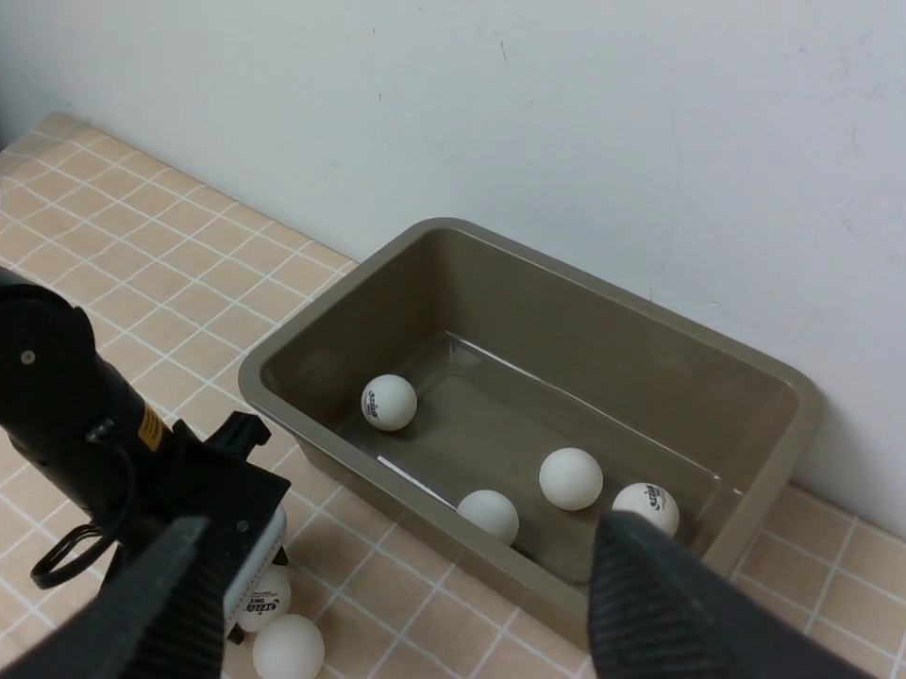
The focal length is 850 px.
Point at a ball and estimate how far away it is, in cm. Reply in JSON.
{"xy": [571, 474], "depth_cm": 54.1}
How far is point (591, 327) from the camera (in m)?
0.594
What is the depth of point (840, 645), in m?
0.499
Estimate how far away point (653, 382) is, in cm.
58.2
